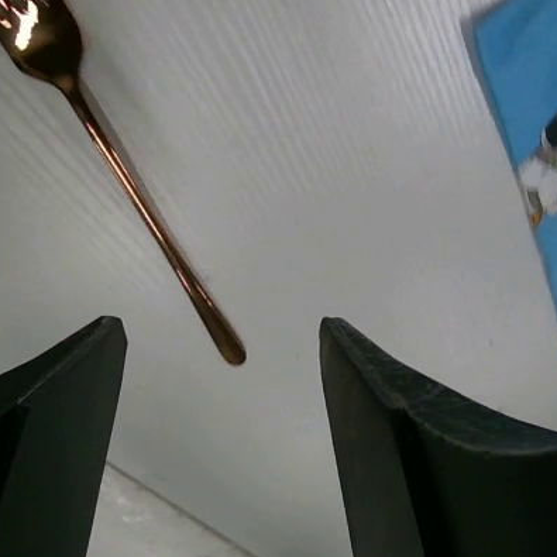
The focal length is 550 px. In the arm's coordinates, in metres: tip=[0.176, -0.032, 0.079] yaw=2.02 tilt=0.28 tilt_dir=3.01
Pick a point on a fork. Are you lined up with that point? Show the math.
Fork: pixel (24, 11)
Where the gripper would land: (193, 191)
Gap right in the image: about -0.045 m
Gap up in the image: about 0.066 m
Image right, in the arm's axes = (cos(yaw), sin(yaw)) = (cos(2.02), sin(2.02)) = (-0.434, 0.901)
Image up, in the arm's axes = (-sin(yaw), cos(yaw)) = (-0.901, -0.434)
Move = gap right * image right + gap up * image up = -0.045 * (-0.434, 0.901) + 0.066 * (-0.901, -0.434) = (-0.040, -0.069) m
Target = tip + move = (0.176, -0.032) + (-0.040, -0.069) = (0.136, -0.101) m
Length of the move = sqrt((-0.040)^2 + (-0.069)^2) = 0.080 m
Lined up (within 0.02 m)? 0.080 >= 0.02, so no
